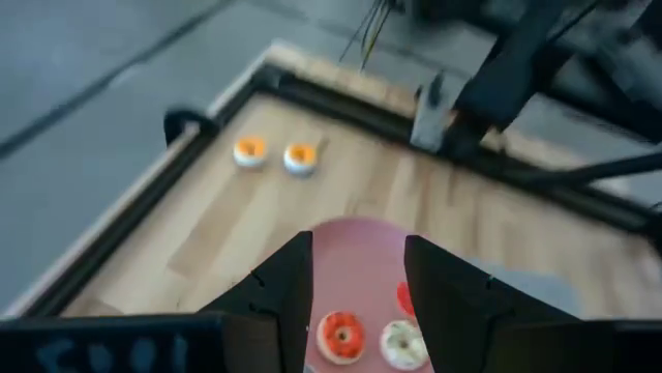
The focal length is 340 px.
[request] How much do the fingers need to go left or right to get in line with the white donut at (403, 348)? Answer in cm. A rough figure will do.
[reply] 6 centimeters to the right
[request] Give me the depth of the pink plate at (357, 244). Answer in cm. A rough figure will do.
[reply] 42 centimeters
[request] In the direction the fingers point, how far is the white donut at (403, 348) ahead of the jaws? Answer in cm. A rough figure will do.
[reply] 16 centimeters
